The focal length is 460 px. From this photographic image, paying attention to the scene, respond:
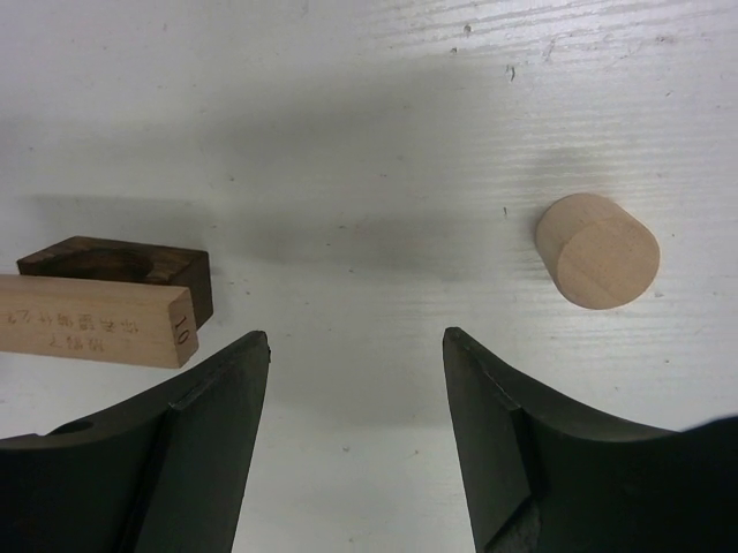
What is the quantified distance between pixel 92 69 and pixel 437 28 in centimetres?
12.1

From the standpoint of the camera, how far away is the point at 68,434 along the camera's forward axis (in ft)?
0.222

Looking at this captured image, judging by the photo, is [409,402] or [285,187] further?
[409,402]

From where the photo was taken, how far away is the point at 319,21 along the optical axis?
0.143 meters

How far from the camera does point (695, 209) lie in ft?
0.490

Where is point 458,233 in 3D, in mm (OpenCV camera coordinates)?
(31, -17, 165)

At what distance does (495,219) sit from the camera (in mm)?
161

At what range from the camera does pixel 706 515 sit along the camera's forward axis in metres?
0.037

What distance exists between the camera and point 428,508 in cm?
22.3

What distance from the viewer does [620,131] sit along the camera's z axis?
14.4 centimetres

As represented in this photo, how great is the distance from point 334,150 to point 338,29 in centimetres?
3.8

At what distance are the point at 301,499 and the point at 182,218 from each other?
0.501ft

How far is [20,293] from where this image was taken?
15.1 cm

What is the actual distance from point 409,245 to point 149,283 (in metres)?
0.093

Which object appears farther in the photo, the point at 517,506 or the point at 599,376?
the point at 599,376

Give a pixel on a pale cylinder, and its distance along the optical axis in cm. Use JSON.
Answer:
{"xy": [597, 251], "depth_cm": 13.0}

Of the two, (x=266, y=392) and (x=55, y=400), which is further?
(x=55, y=400)

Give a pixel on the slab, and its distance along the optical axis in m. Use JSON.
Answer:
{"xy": [92, 320], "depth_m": 0.150}

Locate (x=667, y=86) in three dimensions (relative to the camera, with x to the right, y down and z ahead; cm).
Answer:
(9.0, -5.9, 13.7)
